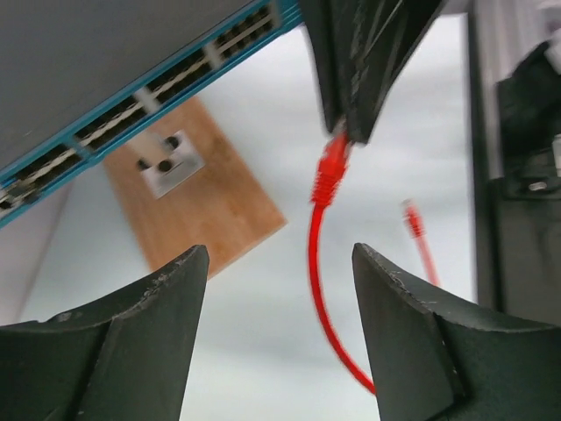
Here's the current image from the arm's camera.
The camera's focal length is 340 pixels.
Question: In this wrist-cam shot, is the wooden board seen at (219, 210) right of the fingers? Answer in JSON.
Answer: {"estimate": false}

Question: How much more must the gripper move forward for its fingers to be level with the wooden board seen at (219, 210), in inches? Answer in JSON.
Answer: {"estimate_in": 10.5}

